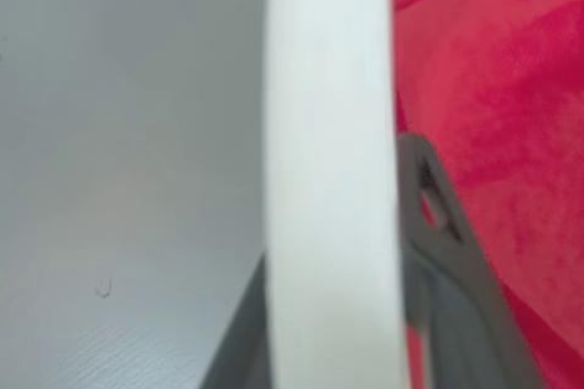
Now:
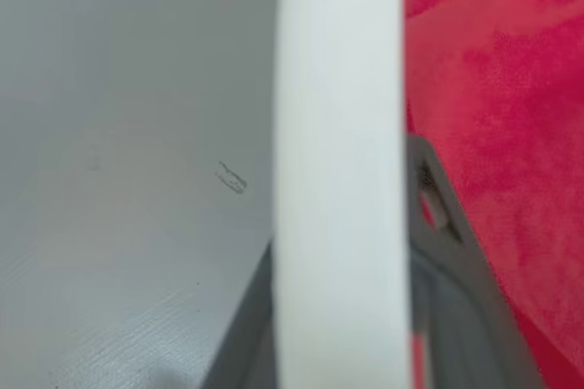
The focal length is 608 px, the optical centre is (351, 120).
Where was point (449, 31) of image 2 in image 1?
[437, 23]
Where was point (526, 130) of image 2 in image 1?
[518, 119]
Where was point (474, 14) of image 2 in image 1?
[461, 5]
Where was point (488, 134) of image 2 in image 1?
[480, 124]
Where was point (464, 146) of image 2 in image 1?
[457, 138]
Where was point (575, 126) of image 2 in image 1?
[567, 113]
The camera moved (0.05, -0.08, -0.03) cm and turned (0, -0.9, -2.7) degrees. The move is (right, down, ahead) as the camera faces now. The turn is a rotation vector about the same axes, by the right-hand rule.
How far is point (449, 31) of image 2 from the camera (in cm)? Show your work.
In image 1: (437, 23)
Lens distortion: small
Without the rotation = (437, 23) rotated by (0, 0.9, 2.7) degrees = (451, 27)
Shift in y = 27 − 31 = -4 px, too small to triangulate
Depth ≈ 15.7 cm
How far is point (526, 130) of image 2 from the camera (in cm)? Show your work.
In image 1: (518, 119)
Lens distortion: small
Without the rotation = (518, 119) rotated by (0, 0.9, 2.7) degrees = (528, 127)
Shift in y = 127 − 130 = -3 px, too small to triangulate
Depth ≈ 15.4 cm
